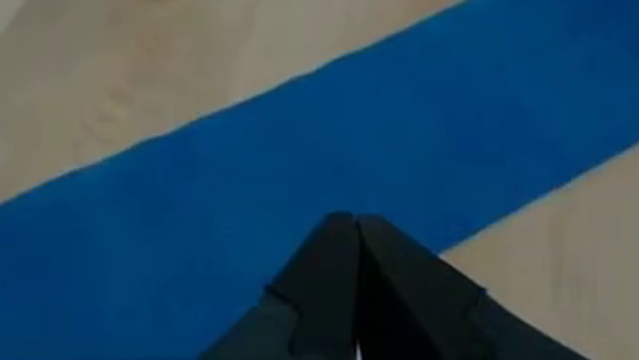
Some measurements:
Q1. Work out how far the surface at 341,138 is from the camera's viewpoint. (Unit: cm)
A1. ~25.2 cm

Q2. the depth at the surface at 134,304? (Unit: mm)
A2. ~215 mm

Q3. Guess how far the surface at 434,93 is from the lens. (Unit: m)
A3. ~0.263 m

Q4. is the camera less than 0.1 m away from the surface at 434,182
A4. no

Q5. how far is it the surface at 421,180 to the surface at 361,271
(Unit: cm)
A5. ~15.7 cm

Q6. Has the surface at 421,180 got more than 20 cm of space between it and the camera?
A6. yes

